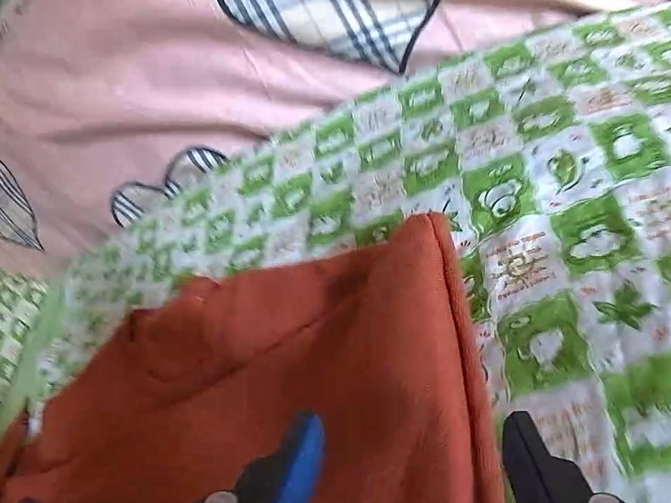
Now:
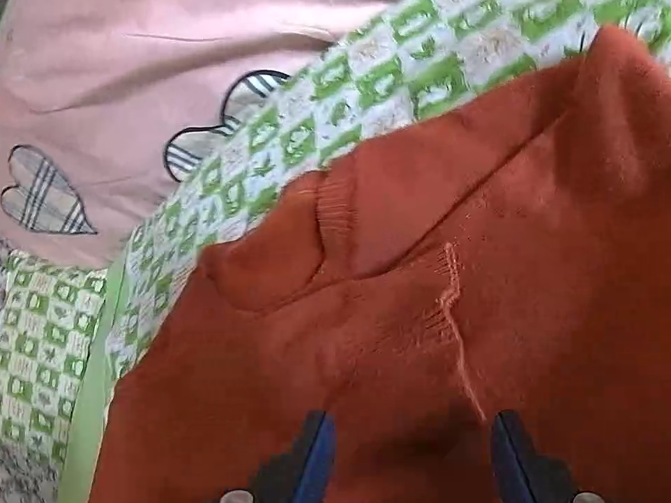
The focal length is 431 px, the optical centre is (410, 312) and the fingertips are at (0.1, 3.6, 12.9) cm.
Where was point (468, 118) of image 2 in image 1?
[323, 269]
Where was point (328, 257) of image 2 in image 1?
[209, 353]
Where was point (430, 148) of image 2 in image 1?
[291, 286]
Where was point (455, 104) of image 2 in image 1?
[334, 243]
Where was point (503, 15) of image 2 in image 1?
[399, 158]
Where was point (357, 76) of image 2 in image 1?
[276, 182]
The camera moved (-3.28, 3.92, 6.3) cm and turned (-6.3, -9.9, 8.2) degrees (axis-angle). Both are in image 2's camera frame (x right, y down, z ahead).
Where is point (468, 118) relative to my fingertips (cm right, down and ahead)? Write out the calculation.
Same point in image 1: (323, 269)
Lens distortion: too large to triangulate
Estimated depth ≈ 19.0 cm
Right of the camera ≈ 2.8 cm
Down from the camera ≈ -9.3 cm
Offset = (right, down, depth) − fingertips = (2.8, -9.3, 19.0) − (0.1, 3.6, 12.9) = (2.7, -12.9, 6.1) cm
Between the fingers? no
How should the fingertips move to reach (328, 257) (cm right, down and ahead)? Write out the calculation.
Same point in image 1: (209, 353)
Lens distortion: too large to triangulate
Estimated depth ≈ 21.6 cm
Right of the camera = (x − centre x) × depth / focal length = (328 − 410) × 21.6 / 431 = -4.1 cm
Down from the camera = (y − centre y) × depth / focal length = (257 − 312) × 21.6 / 431 = -2.8 cm
Offset = (right, down, depth) − fingertips = (-4.1, -2.8, 21.6) − (0.1, 3.6, 12.9) = (-4.2, -6.4, 8.7) cm
Between the fingers? no
